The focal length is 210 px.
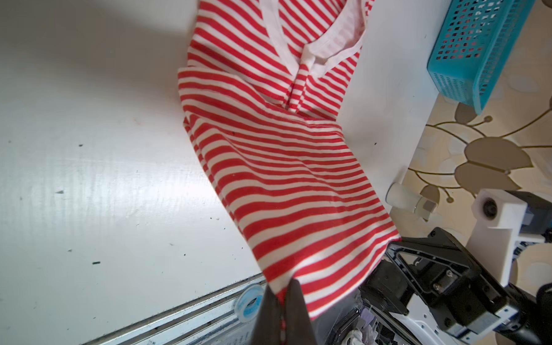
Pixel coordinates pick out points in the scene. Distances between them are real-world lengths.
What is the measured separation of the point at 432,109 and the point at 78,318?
0.862 metres

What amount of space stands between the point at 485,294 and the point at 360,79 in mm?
285

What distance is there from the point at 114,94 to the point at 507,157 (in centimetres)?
81.4

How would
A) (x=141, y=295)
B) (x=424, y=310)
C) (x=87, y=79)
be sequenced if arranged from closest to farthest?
(x=87, y=79), (x=141, y=295), (x=424, y=310)

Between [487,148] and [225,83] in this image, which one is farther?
[487,148]

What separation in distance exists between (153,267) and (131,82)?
0.158m

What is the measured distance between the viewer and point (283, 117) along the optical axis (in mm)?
216

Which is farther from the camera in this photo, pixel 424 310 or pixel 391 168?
pixel 391 168

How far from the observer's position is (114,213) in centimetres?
17.1

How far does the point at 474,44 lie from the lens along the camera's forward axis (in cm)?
38.4

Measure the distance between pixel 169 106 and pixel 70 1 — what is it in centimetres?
7.0

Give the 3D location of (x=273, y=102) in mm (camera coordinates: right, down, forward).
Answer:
(-2, -68, 215)

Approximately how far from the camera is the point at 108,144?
154 mm

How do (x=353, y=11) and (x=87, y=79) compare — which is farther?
(x=353, y=11)

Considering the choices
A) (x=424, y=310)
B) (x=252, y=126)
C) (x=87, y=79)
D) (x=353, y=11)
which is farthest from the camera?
(x=424, y=310)

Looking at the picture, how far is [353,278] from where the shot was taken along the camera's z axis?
11.9 cm

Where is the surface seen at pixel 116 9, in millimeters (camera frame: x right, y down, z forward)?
(-99, -95, 133)

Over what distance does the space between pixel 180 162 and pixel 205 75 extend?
0.244 feet

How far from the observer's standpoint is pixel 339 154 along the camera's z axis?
24.8cm

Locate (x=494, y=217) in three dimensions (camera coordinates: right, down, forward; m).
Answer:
(0.221, 0.042, 0.200)

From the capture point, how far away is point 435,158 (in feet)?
2.075

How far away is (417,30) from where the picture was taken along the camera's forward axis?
376 millimetres

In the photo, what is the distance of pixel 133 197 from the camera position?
17.5cm
